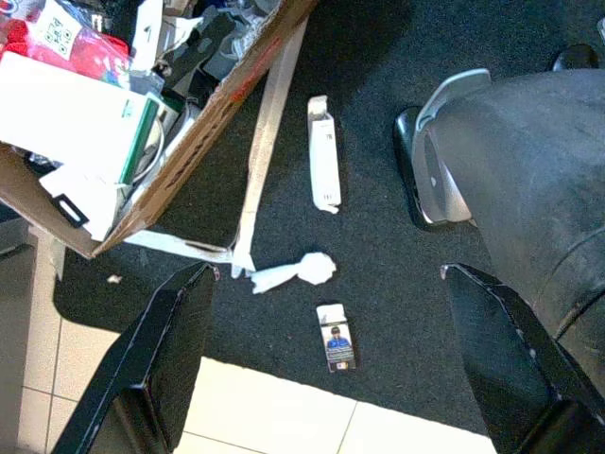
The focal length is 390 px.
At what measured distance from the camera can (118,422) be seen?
0.207 feet

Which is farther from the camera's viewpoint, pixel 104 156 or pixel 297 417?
pixel 297 417

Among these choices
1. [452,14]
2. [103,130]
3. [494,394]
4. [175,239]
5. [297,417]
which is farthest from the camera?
[297,417]

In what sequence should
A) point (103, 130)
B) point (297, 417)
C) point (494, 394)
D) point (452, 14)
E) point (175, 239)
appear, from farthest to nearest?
point (297, 417) > point (175, 239) > point (452, 14) > point (103, 130) > point (494, 394)

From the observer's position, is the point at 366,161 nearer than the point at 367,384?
Yes

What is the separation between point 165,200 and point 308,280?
0.256 meters

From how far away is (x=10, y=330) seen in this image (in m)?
0.670

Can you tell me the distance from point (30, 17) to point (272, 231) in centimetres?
41.9

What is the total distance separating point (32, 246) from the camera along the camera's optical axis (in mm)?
658

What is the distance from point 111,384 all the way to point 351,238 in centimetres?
57.5

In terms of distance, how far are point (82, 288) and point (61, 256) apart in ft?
0.223

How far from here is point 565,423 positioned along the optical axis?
0.215 ft

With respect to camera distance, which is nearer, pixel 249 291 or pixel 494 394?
pixel 494 394

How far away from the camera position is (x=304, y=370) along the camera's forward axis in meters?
0.689

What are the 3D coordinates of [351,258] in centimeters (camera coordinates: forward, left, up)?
(63.6, -7.3, -6.2)

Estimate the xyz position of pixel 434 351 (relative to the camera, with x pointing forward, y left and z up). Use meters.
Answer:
(0.669, -0.225, -0.231)

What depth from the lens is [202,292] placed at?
0.097 meters

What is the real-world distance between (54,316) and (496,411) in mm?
826

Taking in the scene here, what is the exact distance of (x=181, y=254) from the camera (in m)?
0.649

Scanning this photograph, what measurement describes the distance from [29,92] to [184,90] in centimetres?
18.5

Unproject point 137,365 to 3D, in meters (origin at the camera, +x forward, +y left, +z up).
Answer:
(0.067, 0.031, -0.026)

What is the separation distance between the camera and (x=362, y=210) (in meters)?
0.617

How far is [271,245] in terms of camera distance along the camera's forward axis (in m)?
0.637
